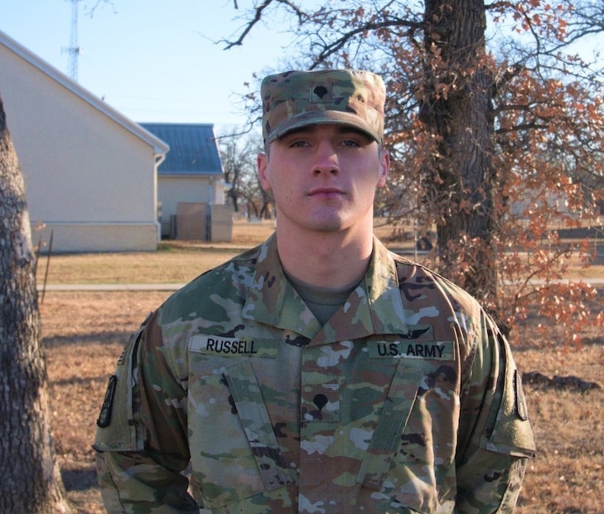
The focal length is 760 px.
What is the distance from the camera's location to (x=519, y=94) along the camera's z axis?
610cm

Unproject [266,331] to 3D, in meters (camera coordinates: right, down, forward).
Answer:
(-0.10, 0.20, 2.09)

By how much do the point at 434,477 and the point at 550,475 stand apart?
3700 millimetres

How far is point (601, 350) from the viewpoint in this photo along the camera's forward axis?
9640mm

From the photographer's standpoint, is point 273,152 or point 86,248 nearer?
point 273,152

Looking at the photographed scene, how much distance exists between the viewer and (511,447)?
2167mm

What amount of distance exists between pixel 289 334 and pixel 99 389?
5.99 meters

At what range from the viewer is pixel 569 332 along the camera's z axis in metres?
5.74

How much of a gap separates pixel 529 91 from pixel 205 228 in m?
26.1

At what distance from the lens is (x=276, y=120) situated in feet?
7.01

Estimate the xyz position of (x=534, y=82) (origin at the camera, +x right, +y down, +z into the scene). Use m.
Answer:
(1.84, -1.38, 6.03)

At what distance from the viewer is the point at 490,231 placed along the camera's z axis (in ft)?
19.4

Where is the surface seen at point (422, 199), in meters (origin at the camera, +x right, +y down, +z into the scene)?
(0.93, -0.44, 5.90)

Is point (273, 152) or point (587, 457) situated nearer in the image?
point (273, 152)

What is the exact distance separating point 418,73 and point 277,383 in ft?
13.8

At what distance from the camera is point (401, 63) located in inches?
228

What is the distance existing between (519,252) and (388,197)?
113cm

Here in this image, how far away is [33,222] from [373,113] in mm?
23409

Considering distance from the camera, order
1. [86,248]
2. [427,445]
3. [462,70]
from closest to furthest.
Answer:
1. [427,445]
2. [462,70]
3. [86,248]

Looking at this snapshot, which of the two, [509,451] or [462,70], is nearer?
[509,451]

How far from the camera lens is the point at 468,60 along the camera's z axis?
5726 mm

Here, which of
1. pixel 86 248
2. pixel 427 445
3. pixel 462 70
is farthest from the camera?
pixel 86 248

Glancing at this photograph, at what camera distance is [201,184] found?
33115 mm
